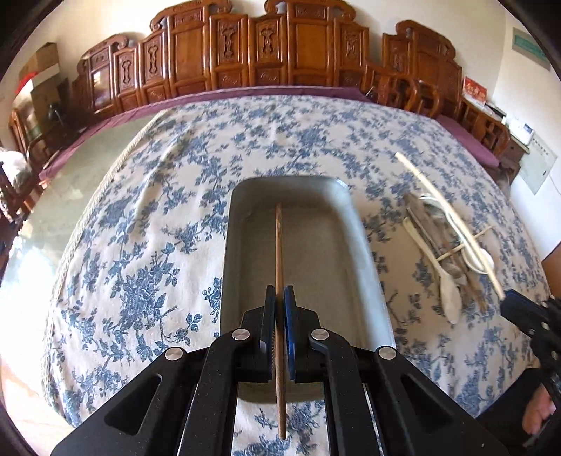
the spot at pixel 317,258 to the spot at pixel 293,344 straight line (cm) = 16
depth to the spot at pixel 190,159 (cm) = 34
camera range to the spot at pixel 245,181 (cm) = 22
